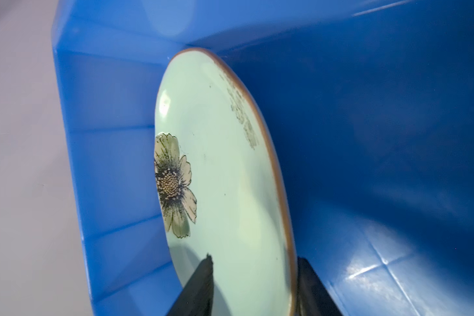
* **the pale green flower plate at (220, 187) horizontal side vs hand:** left
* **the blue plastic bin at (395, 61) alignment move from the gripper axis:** 5.9 cm to the right; 7.6 cm up
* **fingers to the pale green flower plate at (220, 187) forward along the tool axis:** 6.3 cm
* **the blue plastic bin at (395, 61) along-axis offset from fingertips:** 3.1 cm
